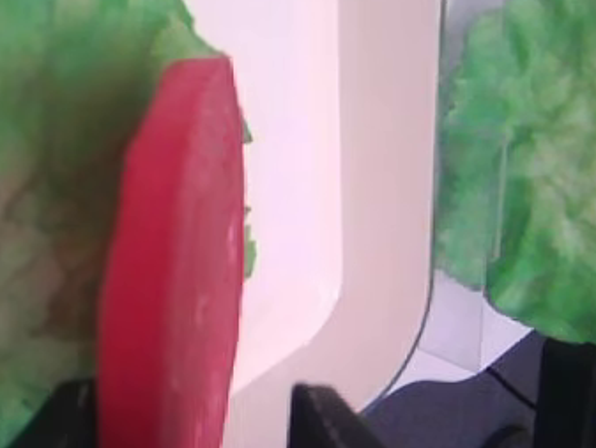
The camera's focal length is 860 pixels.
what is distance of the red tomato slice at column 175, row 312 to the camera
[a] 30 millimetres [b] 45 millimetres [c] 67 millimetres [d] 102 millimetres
d
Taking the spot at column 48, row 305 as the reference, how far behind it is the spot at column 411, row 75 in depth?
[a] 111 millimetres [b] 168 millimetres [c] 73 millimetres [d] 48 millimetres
c
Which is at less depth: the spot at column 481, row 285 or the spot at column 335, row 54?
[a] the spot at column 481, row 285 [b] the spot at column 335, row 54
b
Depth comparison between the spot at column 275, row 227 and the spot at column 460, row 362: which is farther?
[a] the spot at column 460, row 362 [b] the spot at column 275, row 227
a
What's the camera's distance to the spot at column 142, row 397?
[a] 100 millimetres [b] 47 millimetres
a
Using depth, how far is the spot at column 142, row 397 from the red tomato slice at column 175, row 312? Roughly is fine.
11 millimetres.
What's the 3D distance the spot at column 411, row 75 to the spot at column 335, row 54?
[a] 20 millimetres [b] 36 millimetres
a
